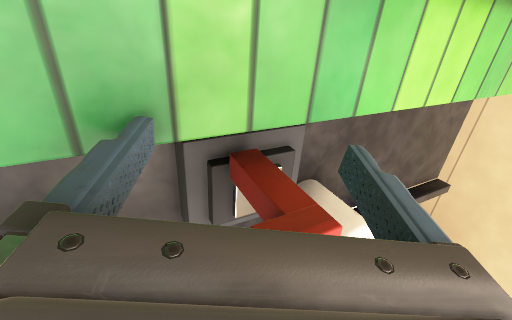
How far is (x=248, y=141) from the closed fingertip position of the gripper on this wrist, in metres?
0.096

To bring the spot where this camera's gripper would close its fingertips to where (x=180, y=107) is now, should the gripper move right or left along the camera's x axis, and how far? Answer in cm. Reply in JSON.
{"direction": "left", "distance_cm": 4.2}

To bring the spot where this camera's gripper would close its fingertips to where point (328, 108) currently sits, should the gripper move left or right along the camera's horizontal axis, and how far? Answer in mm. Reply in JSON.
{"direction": "right", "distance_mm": 59}

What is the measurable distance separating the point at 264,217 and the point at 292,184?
0.031 metres

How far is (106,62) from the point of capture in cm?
12.4

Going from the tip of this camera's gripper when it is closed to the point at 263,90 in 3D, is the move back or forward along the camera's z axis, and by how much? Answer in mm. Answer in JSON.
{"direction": "forward", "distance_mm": 18}

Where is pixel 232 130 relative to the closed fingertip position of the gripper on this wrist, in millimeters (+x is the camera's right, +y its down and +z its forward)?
(-14, -12, 21)

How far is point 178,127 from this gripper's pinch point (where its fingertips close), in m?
0.046

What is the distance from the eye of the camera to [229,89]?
16.0 centimetres

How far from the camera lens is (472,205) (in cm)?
123.8

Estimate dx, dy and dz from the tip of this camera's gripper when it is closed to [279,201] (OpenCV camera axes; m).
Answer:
(0.017, 0.035, 0.020)

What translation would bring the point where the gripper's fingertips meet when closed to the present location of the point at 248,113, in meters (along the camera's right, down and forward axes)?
(-0.003, -0.023, 0.021)

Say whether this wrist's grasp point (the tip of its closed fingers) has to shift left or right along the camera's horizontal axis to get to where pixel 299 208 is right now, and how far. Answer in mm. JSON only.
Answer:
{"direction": "right", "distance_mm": 30}

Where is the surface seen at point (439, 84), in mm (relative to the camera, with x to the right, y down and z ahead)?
(185, -76, 263)

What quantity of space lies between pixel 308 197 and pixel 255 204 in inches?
1.65

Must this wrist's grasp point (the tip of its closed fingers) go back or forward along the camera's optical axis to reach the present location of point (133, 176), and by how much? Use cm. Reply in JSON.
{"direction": "back", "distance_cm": 3.5}

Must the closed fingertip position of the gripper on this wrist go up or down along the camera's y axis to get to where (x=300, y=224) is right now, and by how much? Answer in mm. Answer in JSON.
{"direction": "down", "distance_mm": 46}

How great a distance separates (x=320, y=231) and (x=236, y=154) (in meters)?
0.104

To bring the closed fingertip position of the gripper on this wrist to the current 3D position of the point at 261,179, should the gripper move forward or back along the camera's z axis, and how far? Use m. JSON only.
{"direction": "forward", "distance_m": 0.042}

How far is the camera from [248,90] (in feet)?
0.544
